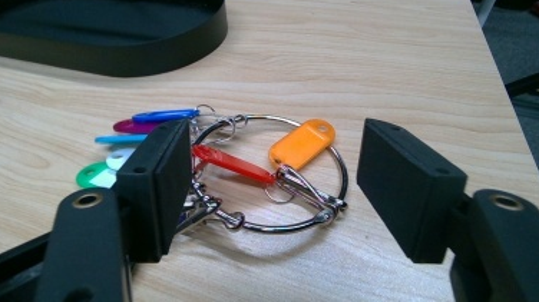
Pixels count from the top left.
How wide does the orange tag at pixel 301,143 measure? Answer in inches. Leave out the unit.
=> 0.9
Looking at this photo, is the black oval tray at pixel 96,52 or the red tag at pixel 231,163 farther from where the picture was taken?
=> black oval tray
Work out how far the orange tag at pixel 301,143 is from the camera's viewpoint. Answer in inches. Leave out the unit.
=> 7.3
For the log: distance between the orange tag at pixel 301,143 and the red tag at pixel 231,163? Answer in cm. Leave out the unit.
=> 4.8
